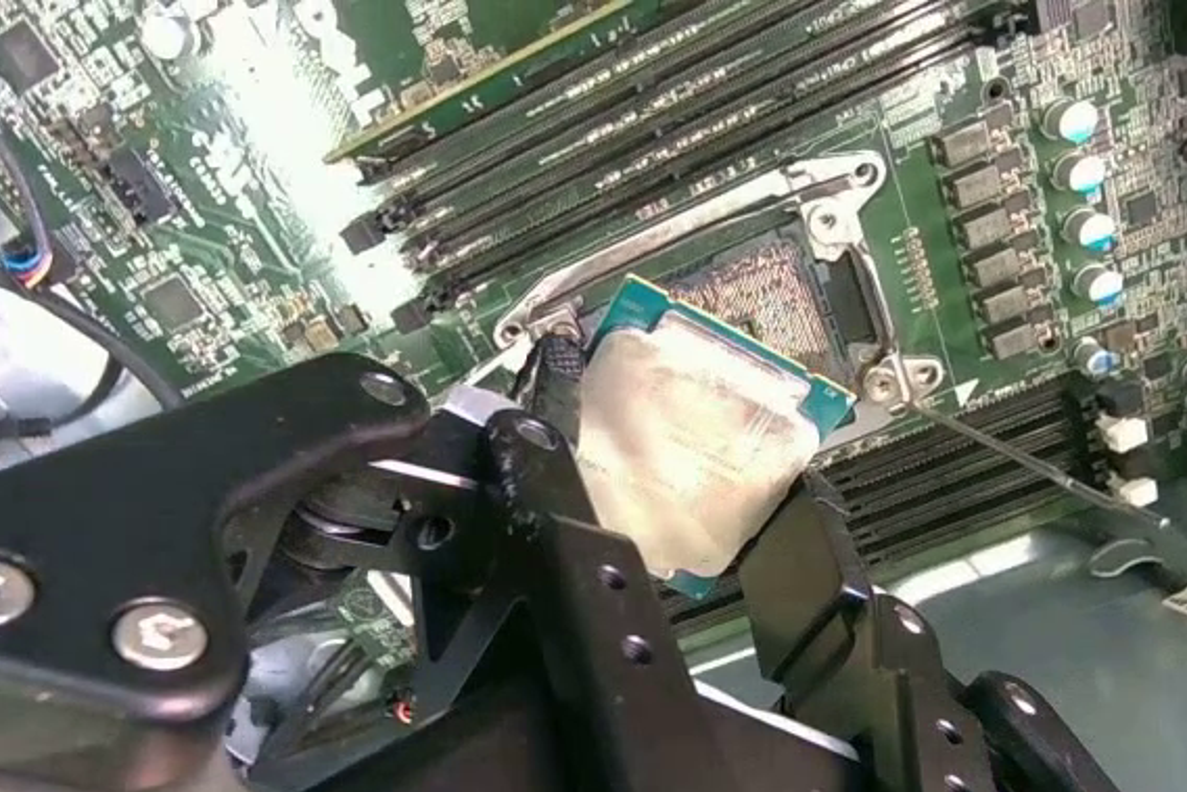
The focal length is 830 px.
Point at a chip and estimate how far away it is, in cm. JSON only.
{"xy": [170, 301], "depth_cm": 20.9}
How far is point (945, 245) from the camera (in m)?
0.202
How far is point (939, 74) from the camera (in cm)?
18.2
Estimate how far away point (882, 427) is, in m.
0.227
